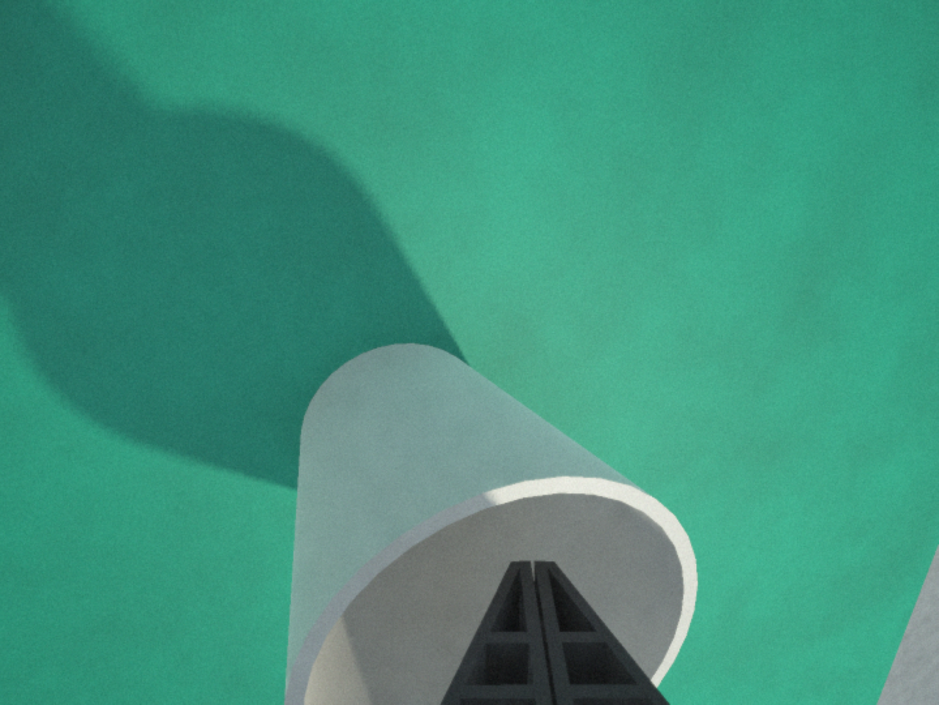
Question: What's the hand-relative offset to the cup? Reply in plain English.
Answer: For the jaws to reach the cup, they need to travel 1.8 centimeters to the left, 3.3 centimeters up and 0.9 centimeters back.

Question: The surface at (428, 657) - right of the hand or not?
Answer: no

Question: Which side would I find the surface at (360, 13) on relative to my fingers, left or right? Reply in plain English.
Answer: With respect to the fingers, the surface at (360, 13) is located on the left.

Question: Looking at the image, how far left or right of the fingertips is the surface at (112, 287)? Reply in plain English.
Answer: Seen from the wrist camera, the surface at (112, 287) is offset from the fingertips by 9.2 centimeters to the left.

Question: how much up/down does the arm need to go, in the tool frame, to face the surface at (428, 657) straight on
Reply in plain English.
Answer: The vertical component of the surface at (428, 657)'s offset from the gripper axis, in the wrist image, is 3.1 centimeters down.

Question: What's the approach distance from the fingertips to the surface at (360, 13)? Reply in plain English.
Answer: The remaining forward travel before the fingers are even with the surface at (360, 13) is 5.3 centimeters.

